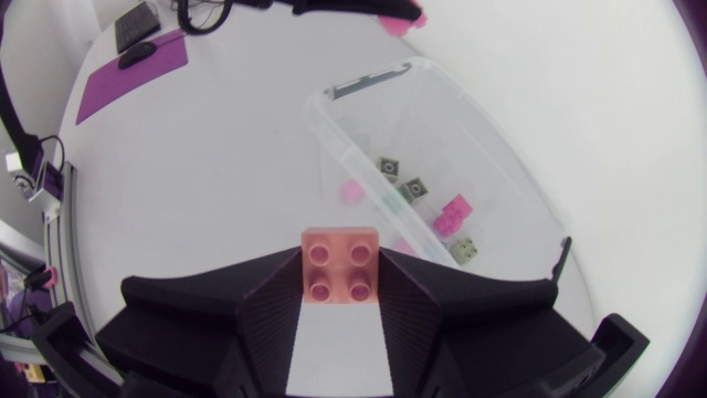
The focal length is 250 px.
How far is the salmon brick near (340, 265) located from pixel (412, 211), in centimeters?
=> around 8.9 cm
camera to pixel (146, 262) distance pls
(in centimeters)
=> around 26.3 cm
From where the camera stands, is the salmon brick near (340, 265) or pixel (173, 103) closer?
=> the salmon brick near (340, 265)
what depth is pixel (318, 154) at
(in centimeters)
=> around 39.3 cm
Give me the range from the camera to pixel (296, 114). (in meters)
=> around 0.424 m
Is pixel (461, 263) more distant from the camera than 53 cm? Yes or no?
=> no
